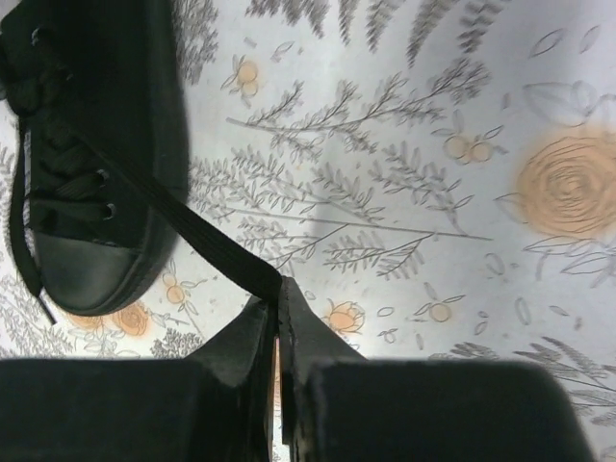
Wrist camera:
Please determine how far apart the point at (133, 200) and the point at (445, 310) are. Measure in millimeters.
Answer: 161
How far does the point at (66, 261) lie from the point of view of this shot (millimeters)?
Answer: 218
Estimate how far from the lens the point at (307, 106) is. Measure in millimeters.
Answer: 201
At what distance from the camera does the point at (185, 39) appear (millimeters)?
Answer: 213
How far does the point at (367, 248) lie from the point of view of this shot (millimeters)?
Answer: 207
